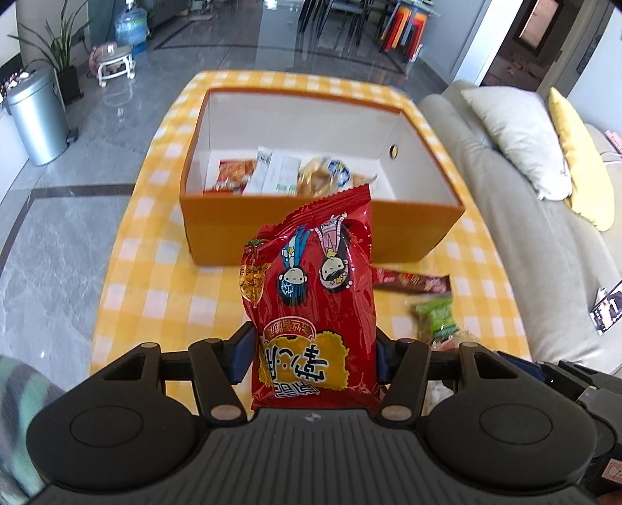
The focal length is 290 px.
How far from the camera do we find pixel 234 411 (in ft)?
0.20

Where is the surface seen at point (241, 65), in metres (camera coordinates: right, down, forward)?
(-0.453, -1.239, 1.513)

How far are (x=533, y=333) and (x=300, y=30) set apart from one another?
3.11 meters

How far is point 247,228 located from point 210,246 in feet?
0.15

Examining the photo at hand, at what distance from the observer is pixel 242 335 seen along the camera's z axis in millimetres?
118

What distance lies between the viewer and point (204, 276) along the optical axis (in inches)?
12.05

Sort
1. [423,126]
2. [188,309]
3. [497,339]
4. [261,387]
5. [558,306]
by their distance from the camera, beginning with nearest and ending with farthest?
[261,387], [188,309], [497,339], [558,306], [423,126]

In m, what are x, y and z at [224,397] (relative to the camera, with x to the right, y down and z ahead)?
(-0.023, 0.035, 0.066)

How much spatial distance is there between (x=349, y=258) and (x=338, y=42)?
9.591 feet

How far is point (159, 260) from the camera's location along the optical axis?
11.91 inches

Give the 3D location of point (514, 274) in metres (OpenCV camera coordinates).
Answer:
(0.436, 0.030, 0.519)

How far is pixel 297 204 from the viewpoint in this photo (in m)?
0.25

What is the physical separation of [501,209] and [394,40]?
2.41 metres

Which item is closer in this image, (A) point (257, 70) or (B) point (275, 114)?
(B) point (275, 114)

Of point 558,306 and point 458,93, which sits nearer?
point 558,306

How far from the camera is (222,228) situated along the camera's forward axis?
10.17 inches

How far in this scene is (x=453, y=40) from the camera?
5.690 feet

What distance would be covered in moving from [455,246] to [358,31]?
2.96 meters

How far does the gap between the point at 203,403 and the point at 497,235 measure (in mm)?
691

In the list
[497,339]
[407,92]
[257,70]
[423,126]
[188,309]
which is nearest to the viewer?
[188,309]

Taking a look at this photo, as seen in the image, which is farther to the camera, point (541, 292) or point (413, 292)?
point (541, 292)

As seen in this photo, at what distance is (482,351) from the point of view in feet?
0.27

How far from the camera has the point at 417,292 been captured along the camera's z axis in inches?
13.46
